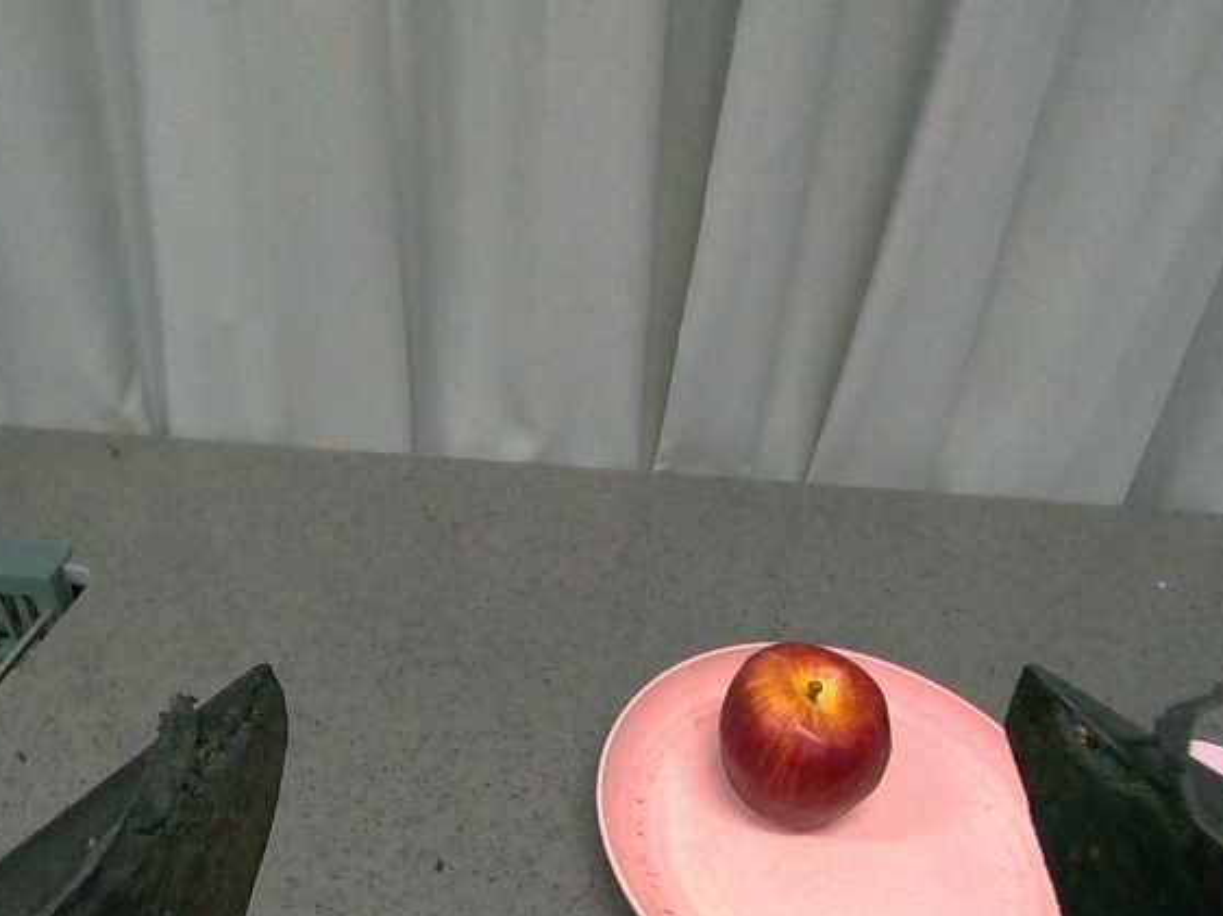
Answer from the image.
**Can I get the width of the apple @ (x=804, y=716), in inches? Digits only.**
2.9

**How far away does the apple @ (x=804, y=716) sit from the point where this was shot, in inches? Digits only.**
15.2

